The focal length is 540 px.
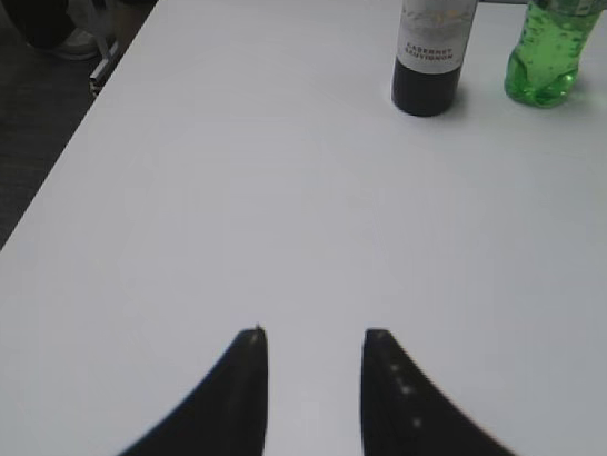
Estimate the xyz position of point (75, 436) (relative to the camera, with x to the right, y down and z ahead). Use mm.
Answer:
(-144, 132, 348)

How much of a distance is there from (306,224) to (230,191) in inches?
3.05

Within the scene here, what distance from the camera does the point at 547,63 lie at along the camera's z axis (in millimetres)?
502

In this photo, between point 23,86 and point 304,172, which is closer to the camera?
point 304,172

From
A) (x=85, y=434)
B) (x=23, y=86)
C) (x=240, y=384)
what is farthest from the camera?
(x=23, y=86)

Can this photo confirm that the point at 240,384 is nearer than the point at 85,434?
Yes

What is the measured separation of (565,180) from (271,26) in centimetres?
37.6

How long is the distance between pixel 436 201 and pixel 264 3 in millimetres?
378

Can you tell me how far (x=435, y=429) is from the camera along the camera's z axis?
7.9 centimetres

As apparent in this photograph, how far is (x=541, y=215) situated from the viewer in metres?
0.445

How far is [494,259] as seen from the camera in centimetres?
41.9

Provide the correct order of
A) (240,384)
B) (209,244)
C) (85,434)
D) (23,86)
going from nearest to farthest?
(240,384) → (85,434) → (209,244) → (23,86)

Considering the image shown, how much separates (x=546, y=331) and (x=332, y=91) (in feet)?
1.030

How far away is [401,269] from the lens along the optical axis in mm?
418

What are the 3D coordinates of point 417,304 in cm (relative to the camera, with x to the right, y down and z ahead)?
(8.3, 5.5, 39.8)

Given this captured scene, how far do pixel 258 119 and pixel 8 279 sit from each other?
0.861ft

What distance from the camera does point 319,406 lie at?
353mm

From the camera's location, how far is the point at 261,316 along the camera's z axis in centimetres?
39.7

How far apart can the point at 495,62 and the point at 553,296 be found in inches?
11.47

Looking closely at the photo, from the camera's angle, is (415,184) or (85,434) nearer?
(85,434)

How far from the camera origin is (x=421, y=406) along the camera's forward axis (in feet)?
0.282

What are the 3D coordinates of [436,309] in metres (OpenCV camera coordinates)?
(0.096, 0.059, 0.393)

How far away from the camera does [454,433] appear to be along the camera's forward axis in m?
0.078
